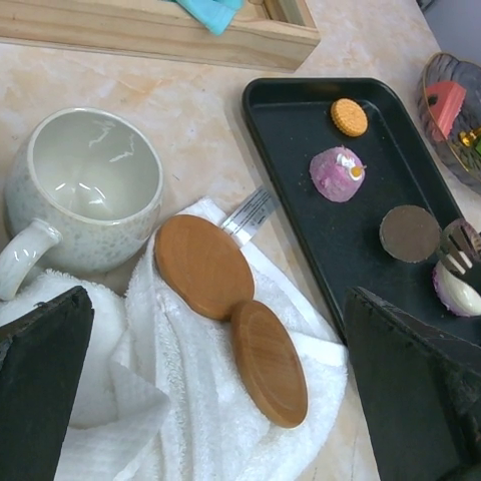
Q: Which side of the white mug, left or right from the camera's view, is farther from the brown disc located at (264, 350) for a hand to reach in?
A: Left.
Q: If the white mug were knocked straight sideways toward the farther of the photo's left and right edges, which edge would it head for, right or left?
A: Right.
